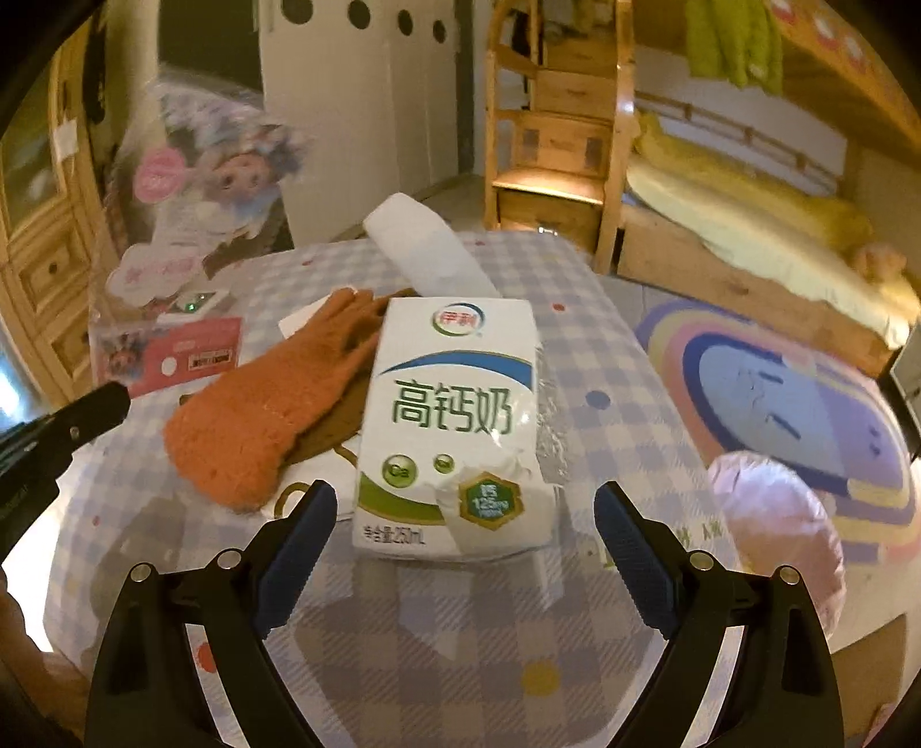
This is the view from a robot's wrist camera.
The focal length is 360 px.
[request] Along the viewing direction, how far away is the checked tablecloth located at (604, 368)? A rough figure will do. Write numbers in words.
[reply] Eight inches.
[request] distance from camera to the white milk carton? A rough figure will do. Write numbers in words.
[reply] Five inches.
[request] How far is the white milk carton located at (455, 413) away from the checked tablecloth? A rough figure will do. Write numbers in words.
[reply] Five inches.
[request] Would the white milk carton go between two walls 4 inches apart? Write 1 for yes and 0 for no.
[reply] 1
